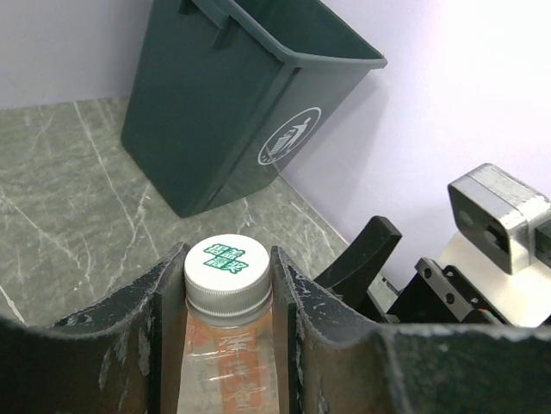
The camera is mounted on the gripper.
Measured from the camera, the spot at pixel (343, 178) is 34 inches away.
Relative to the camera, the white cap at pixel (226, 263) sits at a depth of 5 inches.
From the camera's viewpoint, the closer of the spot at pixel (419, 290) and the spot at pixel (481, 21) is the spot at pixel (419, 290).
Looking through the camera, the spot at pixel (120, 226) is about 22 inches away.
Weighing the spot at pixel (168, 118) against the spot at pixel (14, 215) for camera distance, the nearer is the spot at pixel (14, 215).
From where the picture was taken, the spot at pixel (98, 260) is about 20 inches away.
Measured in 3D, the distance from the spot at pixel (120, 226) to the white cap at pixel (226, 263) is 19 inches.
